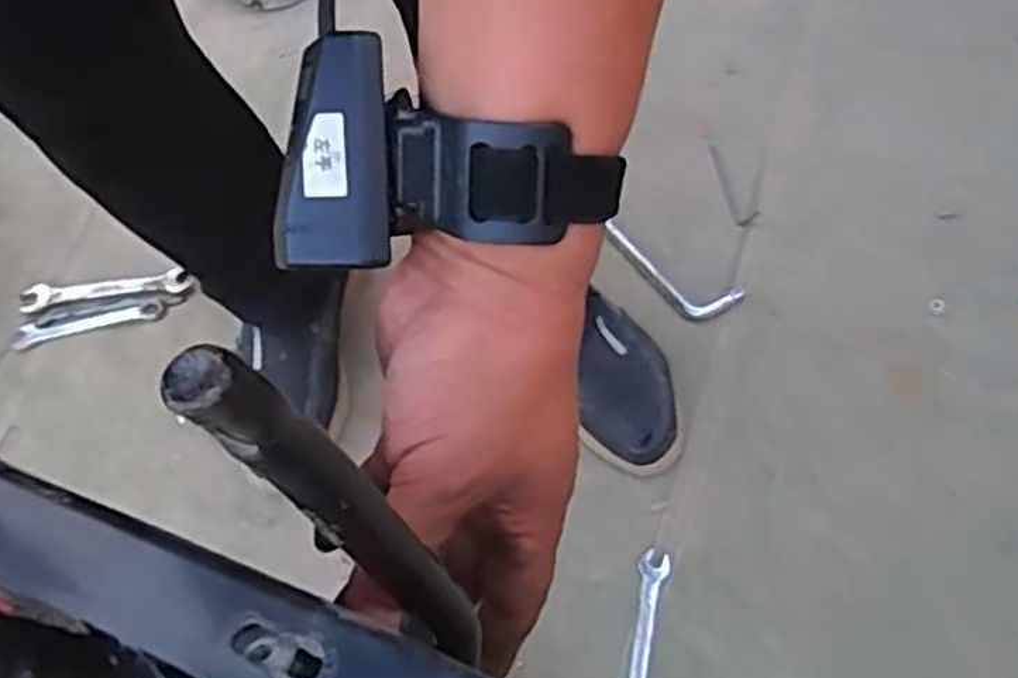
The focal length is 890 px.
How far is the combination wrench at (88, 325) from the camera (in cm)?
92.3
